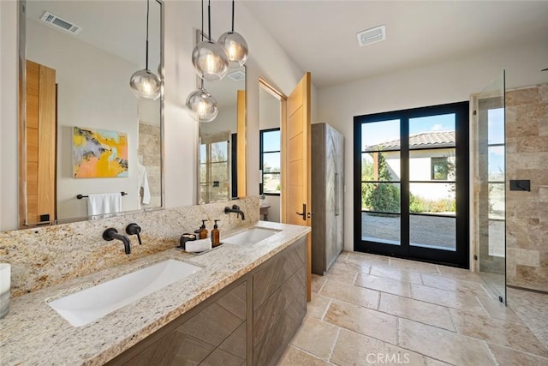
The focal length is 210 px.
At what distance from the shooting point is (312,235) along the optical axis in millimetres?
3076

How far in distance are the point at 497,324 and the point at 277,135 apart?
3233mm

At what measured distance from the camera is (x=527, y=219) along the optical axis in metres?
2.63

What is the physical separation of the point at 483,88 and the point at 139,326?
4.46 meters

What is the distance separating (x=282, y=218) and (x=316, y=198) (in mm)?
590

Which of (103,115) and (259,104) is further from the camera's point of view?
(259,104)

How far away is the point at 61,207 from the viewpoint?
100cm

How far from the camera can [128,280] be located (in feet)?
3.46

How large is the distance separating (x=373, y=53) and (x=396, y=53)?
0.32 metres

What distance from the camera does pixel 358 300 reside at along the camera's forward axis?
93.0 inches

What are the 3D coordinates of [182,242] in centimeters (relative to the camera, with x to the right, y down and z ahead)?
(-59, 38, 138)

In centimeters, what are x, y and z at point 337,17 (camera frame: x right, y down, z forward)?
(69, -179, 232)

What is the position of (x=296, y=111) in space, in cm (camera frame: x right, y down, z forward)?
(28, -86, 260)

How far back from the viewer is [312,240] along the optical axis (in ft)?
10.1

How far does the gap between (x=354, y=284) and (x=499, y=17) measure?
3.41 m

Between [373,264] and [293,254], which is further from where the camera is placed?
[373,264]

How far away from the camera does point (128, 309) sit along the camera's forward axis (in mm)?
747

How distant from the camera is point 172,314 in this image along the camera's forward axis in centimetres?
75

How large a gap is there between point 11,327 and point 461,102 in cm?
464

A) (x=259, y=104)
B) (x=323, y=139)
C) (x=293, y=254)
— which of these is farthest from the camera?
(x=323, y=139)

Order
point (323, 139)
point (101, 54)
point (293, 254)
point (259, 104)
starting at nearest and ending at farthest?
point (101, 54) < point (293, 254) < point (259, 104) < point (323, 139)

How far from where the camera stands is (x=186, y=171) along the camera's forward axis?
5.20 feet
